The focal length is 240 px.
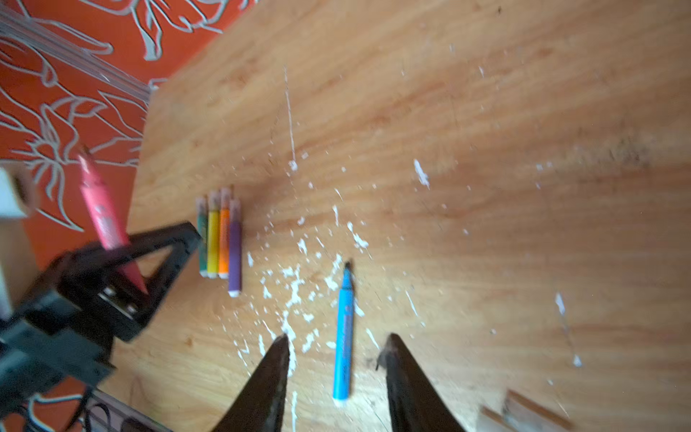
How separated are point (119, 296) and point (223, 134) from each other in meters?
0.338

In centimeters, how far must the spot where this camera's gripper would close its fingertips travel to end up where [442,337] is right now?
14.9

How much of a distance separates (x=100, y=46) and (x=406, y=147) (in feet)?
2.690

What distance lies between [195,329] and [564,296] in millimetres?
455

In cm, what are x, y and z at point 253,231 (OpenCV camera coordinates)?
(-12.3, 3.1, 35.6)

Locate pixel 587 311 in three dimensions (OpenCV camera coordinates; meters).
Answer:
(0.167, 0.064, 0.162)

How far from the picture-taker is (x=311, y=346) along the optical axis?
267mm

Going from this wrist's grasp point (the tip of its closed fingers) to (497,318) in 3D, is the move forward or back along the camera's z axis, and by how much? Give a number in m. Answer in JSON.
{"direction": "forward", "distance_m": 0.092}

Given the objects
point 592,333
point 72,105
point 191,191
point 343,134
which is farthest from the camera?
point 72,105

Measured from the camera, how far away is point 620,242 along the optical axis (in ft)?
0.525

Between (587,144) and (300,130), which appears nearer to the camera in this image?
(587,144)

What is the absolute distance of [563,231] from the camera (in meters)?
0.176

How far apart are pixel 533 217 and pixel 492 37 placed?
16.4 cm

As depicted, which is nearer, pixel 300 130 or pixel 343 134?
pixel 343 134

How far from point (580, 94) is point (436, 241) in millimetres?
151

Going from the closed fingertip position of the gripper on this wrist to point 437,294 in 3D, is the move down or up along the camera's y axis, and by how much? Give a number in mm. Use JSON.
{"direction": "down", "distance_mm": 20}

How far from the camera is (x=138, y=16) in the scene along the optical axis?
1.774 feet

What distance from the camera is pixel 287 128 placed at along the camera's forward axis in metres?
0.360

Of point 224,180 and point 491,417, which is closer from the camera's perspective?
point 491,417

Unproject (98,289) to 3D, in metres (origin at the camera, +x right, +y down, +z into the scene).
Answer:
(-0.166, 0.053, 0.168)

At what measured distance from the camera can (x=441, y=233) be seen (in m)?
0.220

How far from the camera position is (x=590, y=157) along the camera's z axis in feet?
0.578

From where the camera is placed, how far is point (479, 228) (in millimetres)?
205

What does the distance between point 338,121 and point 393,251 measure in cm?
17.0

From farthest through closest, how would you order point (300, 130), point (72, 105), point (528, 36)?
point (72, 105)
point (300, 130)
point (528, 36)

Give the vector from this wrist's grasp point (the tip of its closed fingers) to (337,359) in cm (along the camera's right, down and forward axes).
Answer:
(0.1, 8.6, 13.9)

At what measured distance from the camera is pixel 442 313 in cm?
20.6
